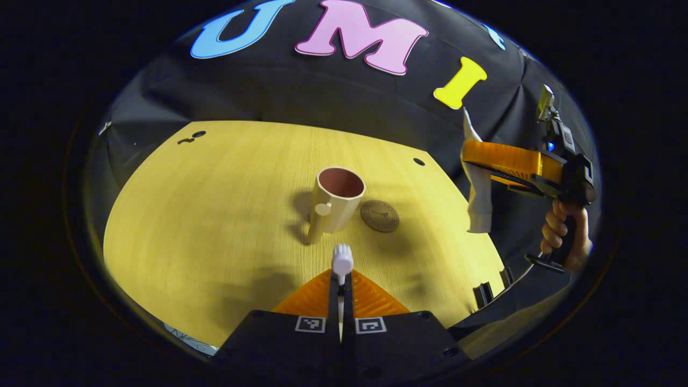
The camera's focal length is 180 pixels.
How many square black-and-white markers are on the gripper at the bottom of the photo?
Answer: There are two square markers on the gripper.
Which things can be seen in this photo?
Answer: A cup, a flat brown disc, a table, colourful letters, a dark cloth backdrop, a gripper at the bottom and a hand holding another device are in view.
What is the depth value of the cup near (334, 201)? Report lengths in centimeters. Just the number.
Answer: 23.7
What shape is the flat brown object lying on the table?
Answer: The flat brown object is round.
